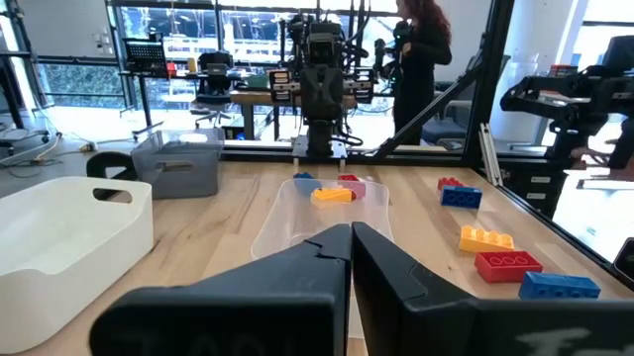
Hooking the blue block near (545, 286) and towing it leftward across the picture would take it which way, away from the centre or toward the centre?

toward the centre

Would the red block near (502, 266) mostly fit inside a crop of the image's left half?

no

